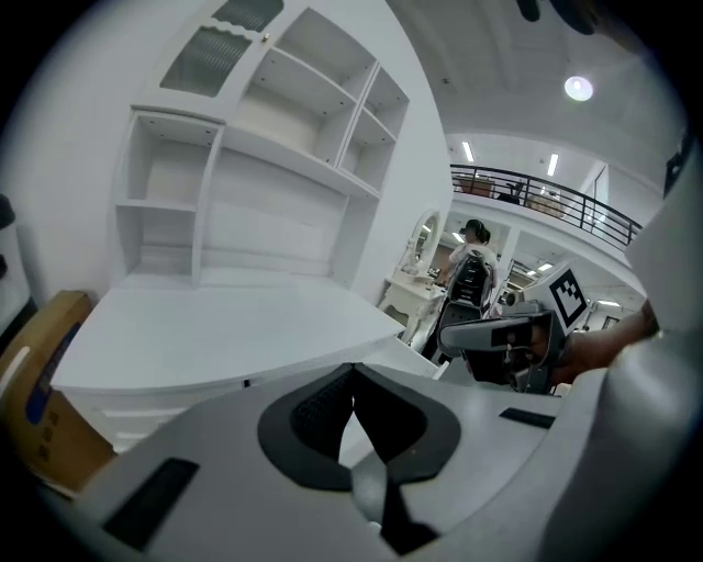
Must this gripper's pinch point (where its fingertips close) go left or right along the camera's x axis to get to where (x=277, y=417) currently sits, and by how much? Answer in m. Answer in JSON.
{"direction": "left", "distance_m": 0.034}

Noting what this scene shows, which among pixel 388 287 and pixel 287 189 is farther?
pixel 388 287

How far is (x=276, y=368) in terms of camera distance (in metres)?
0.299

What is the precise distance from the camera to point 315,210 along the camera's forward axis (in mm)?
837

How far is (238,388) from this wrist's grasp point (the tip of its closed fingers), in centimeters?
31.5

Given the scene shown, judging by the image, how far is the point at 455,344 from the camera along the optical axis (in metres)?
0.163

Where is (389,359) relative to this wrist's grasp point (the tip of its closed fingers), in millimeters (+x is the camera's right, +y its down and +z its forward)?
(156, 266, 538)

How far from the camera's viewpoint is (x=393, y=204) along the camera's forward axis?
47.93 inches

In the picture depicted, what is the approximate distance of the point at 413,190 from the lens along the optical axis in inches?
51.60

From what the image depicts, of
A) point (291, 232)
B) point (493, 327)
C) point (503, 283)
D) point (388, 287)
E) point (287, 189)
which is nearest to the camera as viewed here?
point (493, 327)

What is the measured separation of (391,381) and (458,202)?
4.716 meters

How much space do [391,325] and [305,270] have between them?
1.851 ft

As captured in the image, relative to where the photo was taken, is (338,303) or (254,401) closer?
(254,401)

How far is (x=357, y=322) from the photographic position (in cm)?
59.8

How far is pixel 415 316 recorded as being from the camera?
4.522 ft

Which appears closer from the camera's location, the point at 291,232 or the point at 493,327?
the point at 493,327

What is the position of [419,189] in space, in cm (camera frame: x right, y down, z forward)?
(64.0, -87.1, 136.1)

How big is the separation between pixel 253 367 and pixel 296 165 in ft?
2.369

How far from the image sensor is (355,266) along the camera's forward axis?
34.98 inches

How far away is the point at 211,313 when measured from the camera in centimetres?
36.3

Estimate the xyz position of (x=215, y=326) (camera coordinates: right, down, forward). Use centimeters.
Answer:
(-32.4, 10.6, 33.1)

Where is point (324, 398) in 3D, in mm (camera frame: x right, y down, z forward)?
(-13, 58, 73)

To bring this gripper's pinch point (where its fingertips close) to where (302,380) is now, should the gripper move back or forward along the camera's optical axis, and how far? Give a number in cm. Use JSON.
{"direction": "back", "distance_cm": 2.8}

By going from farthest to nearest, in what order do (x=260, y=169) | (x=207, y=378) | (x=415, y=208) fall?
(x=415, y=208), (x=260, y=169), (x=207, y=378)

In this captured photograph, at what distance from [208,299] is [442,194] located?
2.289m

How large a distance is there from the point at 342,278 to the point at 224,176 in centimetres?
76.3

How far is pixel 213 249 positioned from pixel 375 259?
1.093 metres
